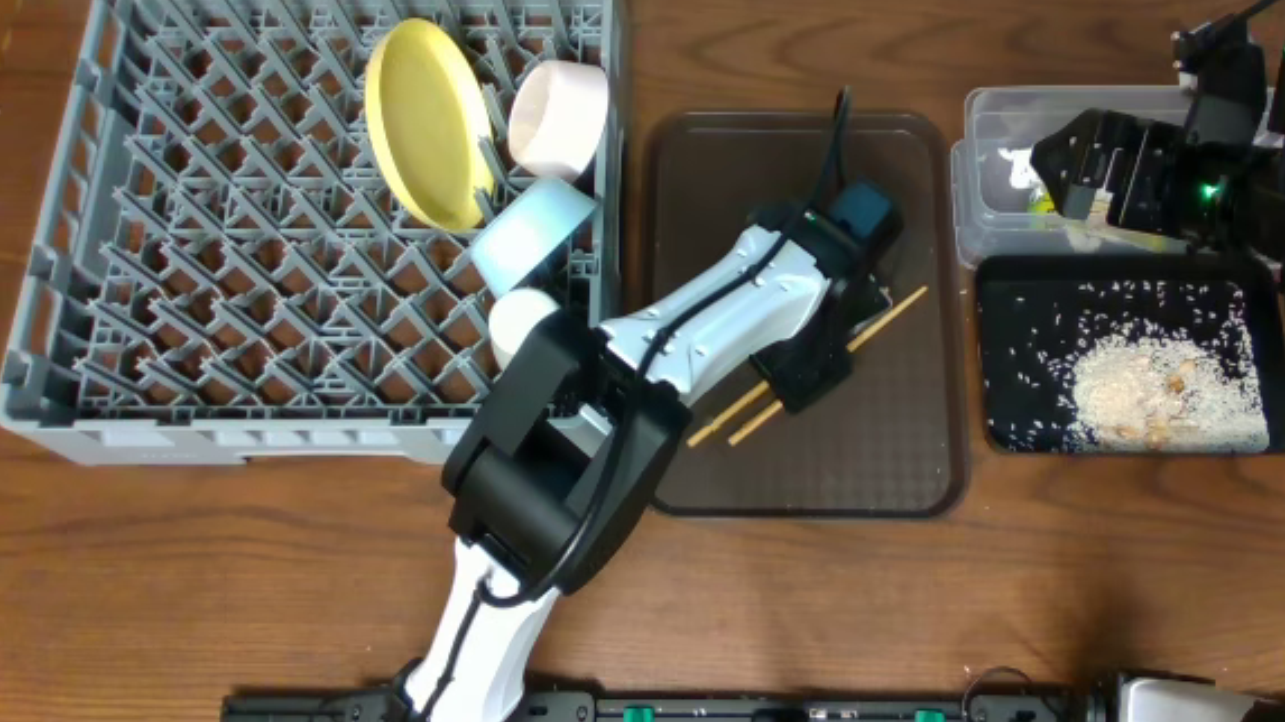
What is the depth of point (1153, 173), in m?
0.617
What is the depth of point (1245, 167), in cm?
57.2
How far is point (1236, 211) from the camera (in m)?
0.568
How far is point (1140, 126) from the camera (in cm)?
61.1
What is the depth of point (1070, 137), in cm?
65.4
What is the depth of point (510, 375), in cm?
51.4
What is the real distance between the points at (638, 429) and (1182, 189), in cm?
35.7
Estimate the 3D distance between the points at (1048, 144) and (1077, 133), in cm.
4.4
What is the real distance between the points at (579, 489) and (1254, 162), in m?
0.412
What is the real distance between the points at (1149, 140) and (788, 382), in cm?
33.3
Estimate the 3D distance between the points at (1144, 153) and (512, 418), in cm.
40.0
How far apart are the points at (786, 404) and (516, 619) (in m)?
0.334
